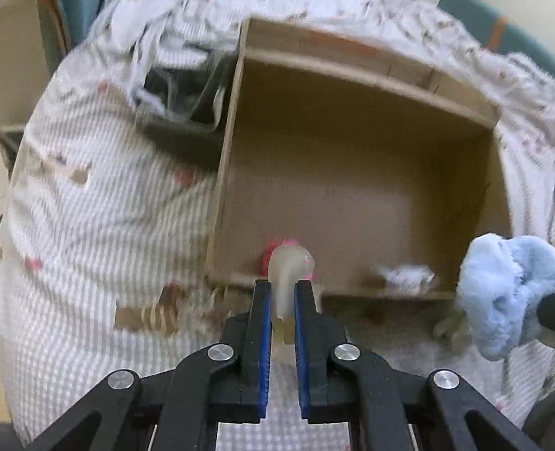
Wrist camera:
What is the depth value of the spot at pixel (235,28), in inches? About 24 inches
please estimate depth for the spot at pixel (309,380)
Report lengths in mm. About 83 millimetres
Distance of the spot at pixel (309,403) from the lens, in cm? About 7 centimetres
